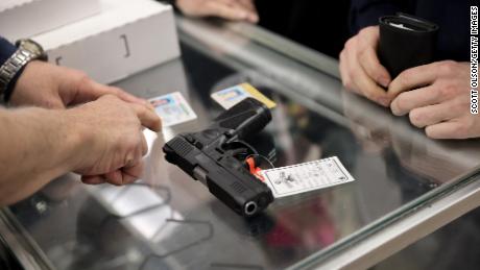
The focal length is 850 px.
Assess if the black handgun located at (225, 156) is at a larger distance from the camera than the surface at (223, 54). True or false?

False.

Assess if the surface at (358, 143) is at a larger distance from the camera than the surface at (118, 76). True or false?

False.

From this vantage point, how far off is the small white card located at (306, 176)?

87.9 cm.

